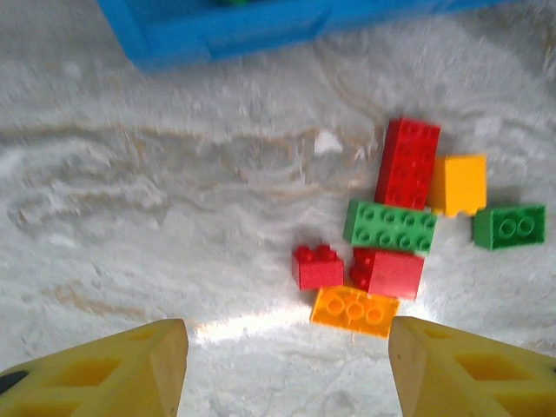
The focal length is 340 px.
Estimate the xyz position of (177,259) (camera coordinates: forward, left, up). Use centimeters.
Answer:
(25.0, 7.7, -3.7)

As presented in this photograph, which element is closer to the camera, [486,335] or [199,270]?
[199,270]

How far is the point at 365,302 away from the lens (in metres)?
0.26

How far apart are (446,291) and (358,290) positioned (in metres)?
0.09

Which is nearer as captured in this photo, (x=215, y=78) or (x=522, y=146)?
(x=215, y=78)

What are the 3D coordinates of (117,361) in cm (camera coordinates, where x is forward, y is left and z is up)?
(6.9, 3.4, -3.1)

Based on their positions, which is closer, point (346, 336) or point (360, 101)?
point (360, 101)

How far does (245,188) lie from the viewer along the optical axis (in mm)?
250

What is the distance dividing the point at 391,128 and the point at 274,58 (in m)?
0.10

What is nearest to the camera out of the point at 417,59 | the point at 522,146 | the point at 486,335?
the point at 417,59

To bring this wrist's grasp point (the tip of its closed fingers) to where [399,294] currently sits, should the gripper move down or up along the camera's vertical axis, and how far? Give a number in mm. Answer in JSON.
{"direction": "down", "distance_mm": 26}

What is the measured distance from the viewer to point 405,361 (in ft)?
0.27

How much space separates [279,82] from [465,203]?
159mm

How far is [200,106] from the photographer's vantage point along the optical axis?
23.8 cm

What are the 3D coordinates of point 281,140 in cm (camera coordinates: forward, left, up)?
(24.9, 0.1, 5.0)

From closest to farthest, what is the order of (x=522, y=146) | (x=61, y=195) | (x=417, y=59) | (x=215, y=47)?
(x=215, y=47), (x=61, y=195), (x=417, y=59), (x=522, y=146)

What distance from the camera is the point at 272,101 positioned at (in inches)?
9.61

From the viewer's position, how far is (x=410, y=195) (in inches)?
9.78

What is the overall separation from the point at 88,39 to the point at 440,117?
25.8 centimetres

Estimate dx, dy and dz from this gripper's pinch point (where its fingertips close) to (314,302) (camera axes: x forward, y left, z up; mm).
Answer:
(155, -22, -33)

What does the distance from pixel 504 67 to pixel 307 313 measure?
24.9cm

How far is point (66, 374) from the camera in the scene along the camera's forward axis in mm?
66

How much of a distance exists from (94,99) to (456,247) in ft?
0.97

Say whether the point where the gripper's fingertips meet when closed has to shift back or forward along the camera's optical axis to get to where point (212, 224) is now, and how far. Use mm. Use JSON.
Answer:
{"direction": "forward", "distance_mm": 157}

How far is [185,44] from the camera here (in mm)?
182

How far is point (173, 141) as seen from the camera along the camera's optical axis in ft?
0.78

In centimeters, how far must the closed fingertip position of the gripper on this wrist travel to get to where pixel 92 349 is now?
4.7
